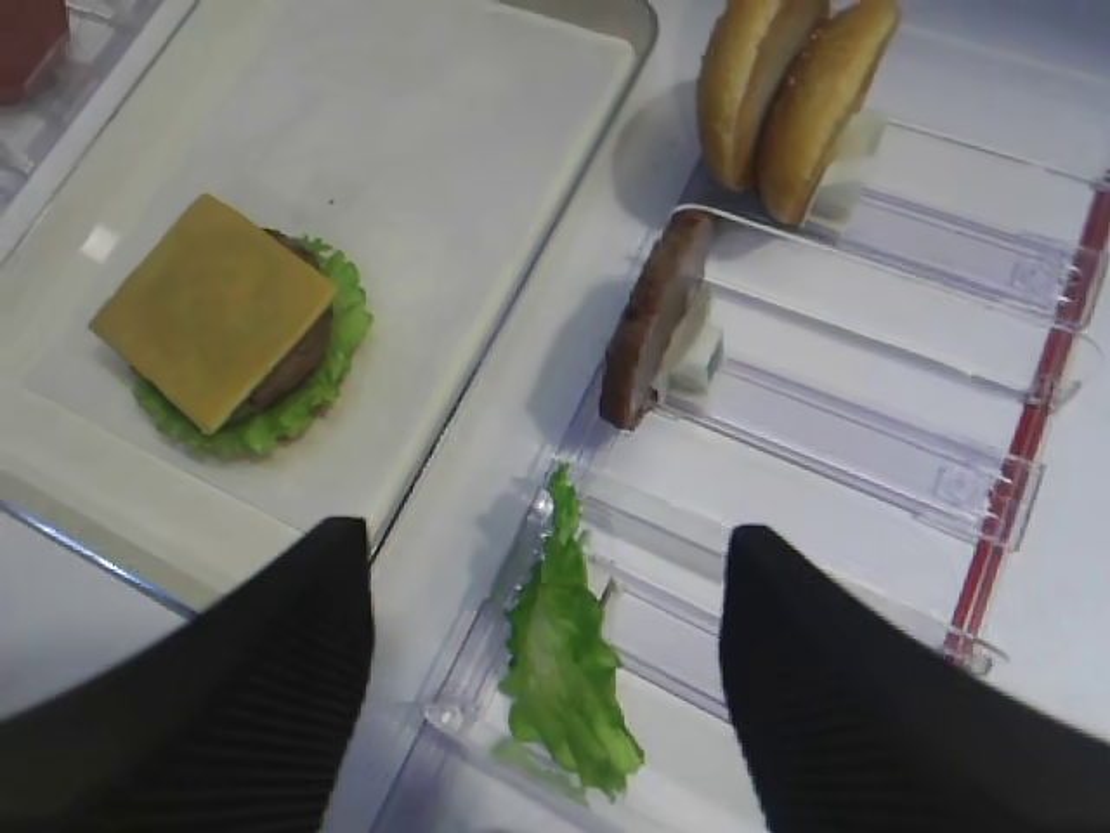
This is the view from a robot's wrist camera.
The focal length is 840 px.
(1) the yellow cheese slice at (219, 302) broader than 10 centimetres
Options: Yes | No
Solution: No
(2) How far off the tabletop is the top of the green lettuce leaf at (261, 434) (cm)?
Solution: 2.7 centimetres
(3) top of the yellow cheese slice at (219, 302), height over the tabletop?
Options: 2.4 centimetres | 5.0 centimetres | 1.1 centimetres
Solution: 5.0 centimetres
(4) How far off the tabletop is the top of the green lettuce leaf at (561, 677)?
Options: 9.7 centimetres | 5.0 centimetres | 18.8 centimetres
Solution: 9.7 centimetres
